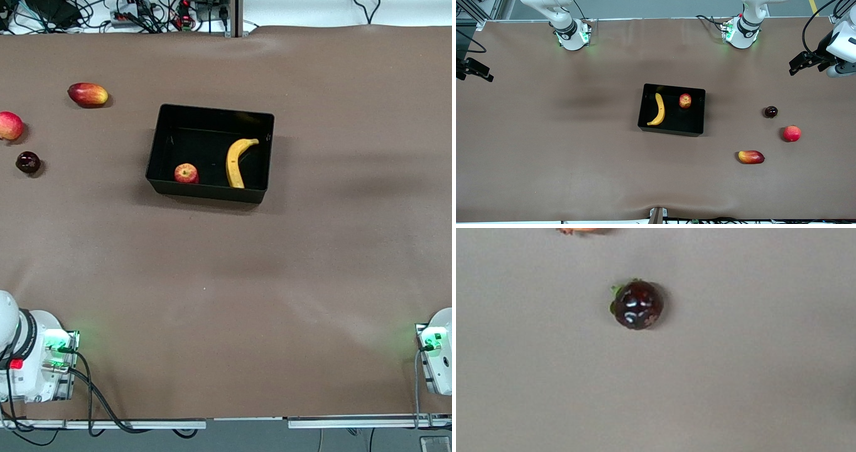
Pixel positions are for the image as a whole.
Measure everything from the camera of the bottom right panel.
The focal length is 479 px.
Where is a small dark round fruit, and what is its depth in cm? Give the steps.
Location: (637, 304)
Edges: (616, 294), (660, 316)
Apparent size = sqrt((660 - 616)^2 + (316 - 294)^2) = 49 px
Actual size: about 5.7 cm
Depth = focal length * actual size / apparent size = 479 * 5.7 / 49 = 55.7 cm
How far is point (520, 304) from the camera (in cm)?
62.8
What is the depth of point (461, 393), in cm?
65.4
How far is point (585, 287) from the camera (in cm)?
61.9
